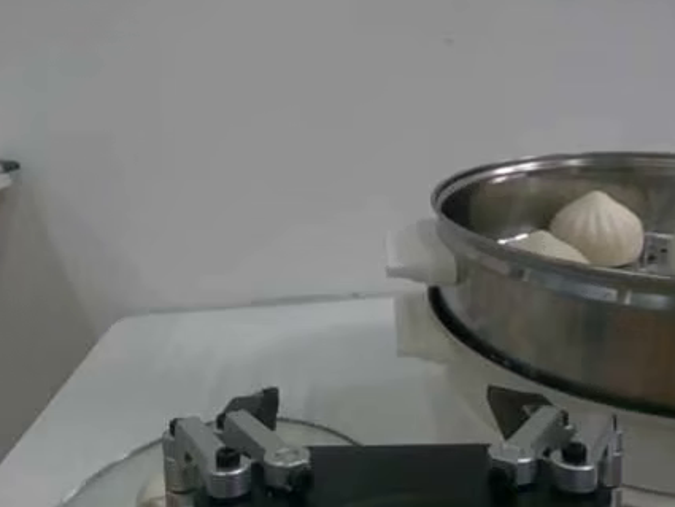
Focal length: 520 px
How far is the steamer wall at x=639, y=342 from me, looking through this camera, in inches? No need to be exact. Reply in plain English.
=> I'd estimate 9 in.
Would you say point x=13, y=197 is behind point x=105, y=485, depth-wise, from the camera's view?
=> Yes.
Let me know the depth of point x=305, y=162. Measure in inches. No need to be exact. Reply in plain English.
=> Maybe 26 in.
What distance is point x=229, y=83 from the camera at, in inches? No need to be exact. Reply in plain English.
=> I'd estimate 25 in.
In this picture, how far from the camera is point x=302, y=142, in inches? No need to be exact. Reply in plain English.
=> About 26 in.
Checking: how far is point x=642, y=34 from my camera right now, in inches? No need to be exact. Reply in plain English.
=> 24 in, roughly.
